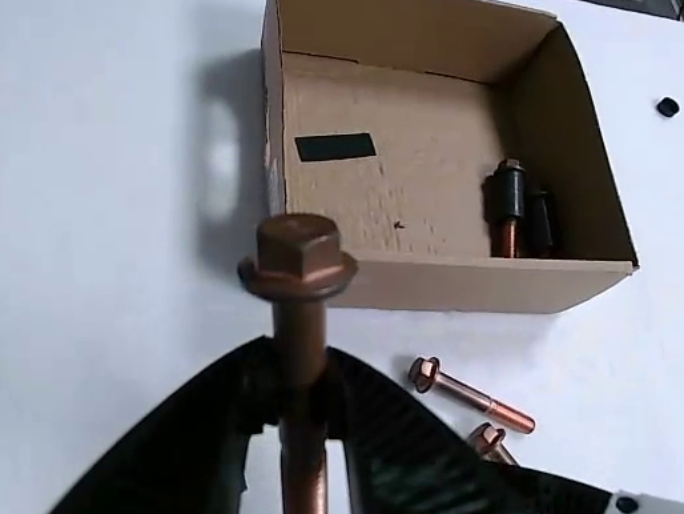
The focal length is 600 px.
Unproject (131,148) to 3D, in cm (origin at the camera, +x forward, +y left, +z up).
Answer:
(34.2, 12.0, 6.2)

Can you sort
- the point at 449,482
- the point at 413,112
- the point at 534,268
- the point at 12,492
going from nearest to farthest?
1. the point at 449,482
2. the point at 12,492
3. the point at 534,268
4. the point at 413,112

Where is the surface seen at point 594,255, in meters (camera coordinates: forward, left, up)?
(0.362, -0.150, 0.001)

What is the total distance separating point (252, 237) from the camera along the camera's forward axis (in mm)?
339

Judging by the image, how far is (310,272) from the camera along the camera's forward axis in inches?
3.94

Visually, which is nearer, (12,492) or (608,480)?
(12,492)

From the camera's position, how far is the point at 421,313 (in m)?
0.346

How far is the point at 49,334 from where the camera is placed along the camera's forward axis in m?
0.283

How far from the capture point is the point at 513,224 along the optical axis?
38.0 cm

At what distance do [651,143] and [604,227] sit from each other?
16.2 cm

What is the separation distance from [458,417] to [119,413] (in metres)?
0.173

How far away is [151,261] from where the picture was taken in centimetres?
31.4

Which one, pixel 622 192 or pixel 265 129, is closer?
pixel 265 129

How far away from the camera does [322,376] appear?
0.369ft

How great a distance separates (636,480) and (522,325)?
0.103 metres

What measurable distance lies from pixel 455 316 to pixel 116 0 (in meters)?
0.292

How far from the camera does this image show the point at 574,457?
0.333m

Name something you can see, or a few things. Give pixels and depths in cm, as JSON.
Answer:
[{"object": "copper-coloured flanged hex bolt", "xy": [298, 258], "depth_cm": 9.8}]
